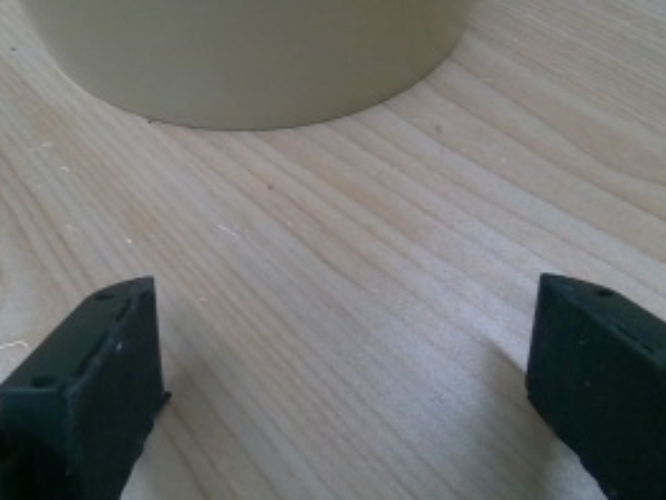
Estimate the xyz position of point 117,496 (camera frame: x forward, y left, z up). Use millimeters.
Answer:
(67, 27, -31)

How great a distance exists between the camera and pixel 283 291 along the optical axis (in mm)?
114

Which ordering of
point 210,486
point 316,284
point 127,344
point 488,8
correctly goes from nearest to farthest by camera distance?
1. point 127,344
2. point 210,486
3. point 316,284
4. point 488,8

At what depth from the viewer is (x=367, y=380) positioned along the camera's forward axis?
10.5cm

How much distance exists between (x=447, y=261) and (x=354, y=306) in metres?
0.023

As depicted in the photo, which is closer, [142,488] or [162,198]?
[142,488]

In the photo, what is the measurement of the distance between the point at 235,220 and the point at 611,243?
0.083 meters

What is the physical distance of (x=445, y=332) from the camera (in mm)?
111

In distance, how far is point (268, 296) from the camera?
0.113 metres

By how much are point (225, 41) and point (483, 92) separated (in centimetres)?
7.0

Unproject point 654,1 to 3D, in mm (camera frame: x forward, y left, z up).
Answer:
(172, -96, 74)

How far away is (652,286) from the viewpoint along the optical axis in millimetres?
119

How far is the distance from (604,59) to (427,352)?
10.3cm

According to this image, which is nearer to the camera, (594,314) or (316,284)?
(594,314)

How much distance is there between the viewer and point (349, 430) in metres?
0.099

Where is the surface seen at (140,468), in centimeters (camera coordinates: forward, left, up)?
(9.4, 3.4, -3.9)

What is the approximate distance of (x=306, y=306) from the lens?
0.112 m

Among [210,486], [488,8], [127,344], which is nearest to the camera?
[127,344]

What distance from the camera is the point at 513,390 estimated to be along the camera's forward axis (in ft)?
0.345

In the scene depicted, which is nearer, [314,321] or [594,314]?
[594,314]

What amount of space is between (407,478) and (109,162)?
0.317 ft

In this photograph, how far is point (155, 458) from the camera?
9.4 cm

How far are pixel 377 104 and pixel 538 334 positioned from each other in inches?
3.08
